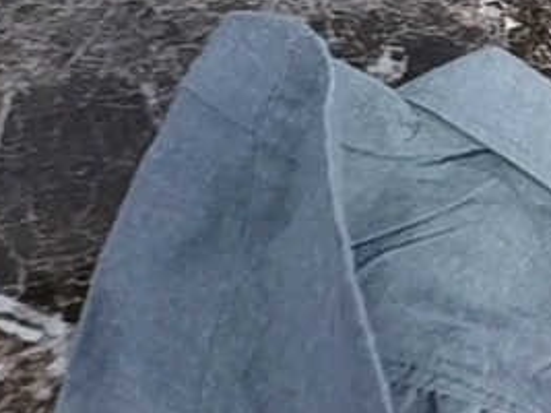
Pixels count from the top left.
Q: What's the distance from my viewpoint to the spot at (81, 354)?
A: 19.2 cm
Q: What's the distance from my viewpoint to the grey cloth at (525, 362)?
A: 20.4 cm
Q: What's the distance from my viewpoint to the spot at (54, 139)?
A: 21.8 cm
